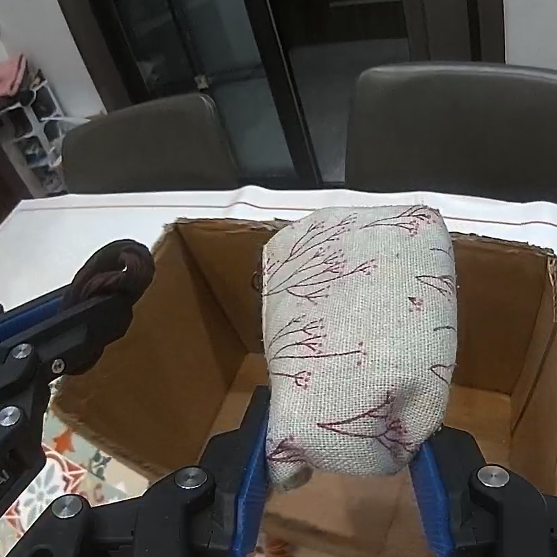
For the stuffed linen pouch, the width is five centimetres.
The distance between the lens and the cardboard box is twenty centimetres.
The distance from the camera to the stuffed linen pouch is ten centimetres.
